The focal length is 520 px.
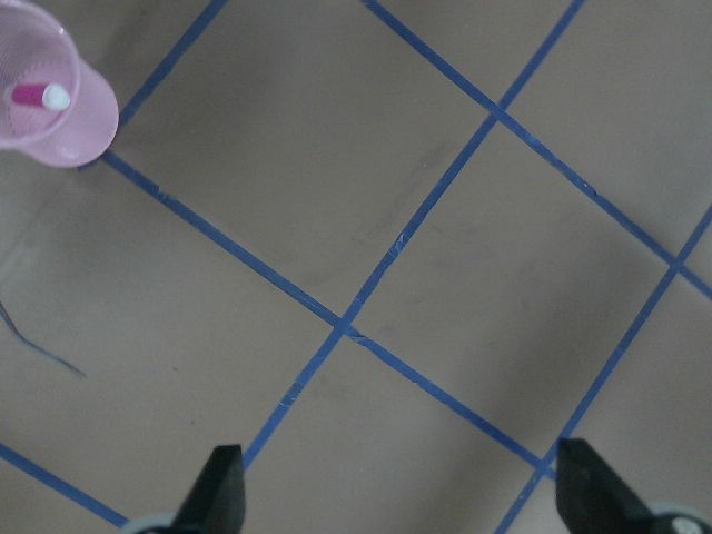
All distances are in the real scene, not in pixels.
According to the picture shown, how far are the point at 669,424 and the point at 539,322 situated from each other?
0.582ft

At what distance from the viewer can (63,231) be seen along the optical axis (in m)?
0.414

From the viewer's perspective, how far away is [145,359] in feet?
1.407

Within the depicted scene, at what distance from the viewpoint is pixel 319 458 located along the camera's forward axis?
1.498ft

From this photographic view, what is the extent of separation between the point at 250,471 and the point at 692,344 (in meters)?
0.442

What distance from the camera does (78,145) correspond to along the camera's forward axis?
36.9 cm

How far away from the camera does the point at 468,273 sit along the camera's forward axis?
47.2 centimetres

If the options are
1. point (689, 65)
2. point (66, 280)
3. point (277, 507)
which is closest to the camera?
point (66, 280)

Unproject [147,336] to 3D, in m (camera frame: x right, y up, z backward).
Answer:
(-0.174, -0.057, -0.428)

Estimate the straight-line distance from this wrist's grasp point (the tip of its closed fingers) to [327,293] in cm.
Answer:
29.6

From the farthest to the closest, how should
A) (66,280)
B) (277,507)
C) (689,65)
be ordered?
(689,65)
(277,507)
(66,280)

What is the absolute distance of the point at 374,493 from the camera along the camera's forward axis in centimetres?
46.6

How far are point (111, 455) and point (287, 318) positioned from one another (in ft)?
0.599

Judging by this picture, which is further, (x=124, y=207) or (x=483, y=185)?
(x=483, y=185)

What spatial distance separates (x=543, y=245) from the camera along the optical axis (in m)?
0.483

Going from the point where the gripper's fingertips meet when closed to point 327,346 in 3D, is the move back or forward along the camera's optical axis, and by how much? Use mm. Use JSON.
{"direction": "forward", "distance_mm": 293}

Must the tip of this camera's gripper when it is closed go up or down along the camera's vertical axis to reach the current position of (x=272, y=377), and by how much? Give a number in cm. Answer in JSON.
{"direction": "down", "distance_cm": 3.8}

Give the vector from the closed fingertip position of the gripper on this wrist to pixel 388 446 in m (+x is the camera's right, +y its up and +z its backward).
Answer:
(0.016, -0.104, -0.306)

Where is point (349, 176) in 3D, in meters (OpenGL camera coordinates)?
(-0.007, 0.079, -0.450)

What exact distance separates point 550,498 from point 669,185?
32.4cm

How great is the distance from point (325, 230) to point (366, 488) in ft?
0.768

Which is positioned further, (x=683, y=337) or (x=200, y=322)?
(x=683, y=337)

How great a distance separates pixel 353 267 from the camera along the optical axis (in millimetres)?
454

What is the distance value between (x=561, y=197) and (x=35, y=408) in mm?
490

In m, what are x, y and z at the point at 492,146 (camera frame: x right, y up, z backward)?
(0.122, 0.110, -0.470)

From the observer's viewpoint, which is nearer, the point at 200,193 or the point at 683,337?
the point at 200,193

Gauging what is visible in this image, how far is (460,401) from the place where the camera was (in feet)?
1.560
